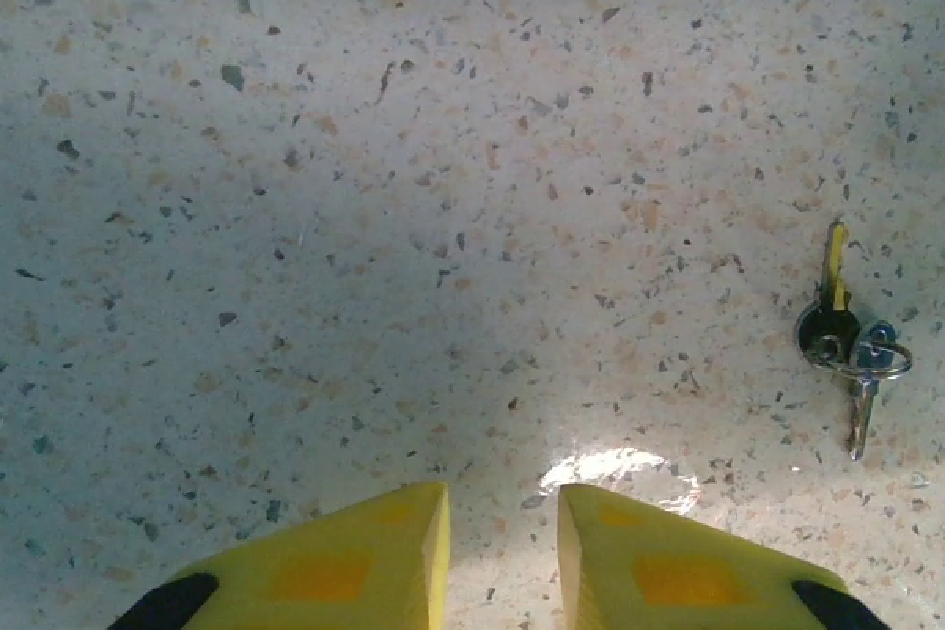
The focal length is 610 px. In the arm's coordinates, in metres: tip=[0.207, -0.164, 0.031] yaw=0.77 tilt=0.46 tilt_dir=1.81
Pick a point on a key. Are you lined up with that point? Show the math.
Key: pixel (867, 354)
Spot straight below the gripper: (475, 464)
Error right in the image ≈ 0.080 m
Error up in the image ≈ 0.018 m
Image right, in the arm's axes = (cos(yaw), sin(yaw)) = (cos(0.77), sin(0.77)) = (0.718, 0.696)
Image up, in the arm's axes = (-sin(yaw), cos(yaw)) = (-0.696, 0.718)
Move = error right * image right + error up * image up = 0.080 * (0.718, 0.696) + 0.018 * (-0.696, 0.718) = (0.045, 0.069) m
Goal = tip + move = (0.207, -0.164) + (0.045, 0.069) = (0.252, -0.095) m
Distance to move = sqrt(0.045^2 + 0.069^2) = 0.082 m
Lined up (within 0.02 m)? 0.082 >= 0.02, so no
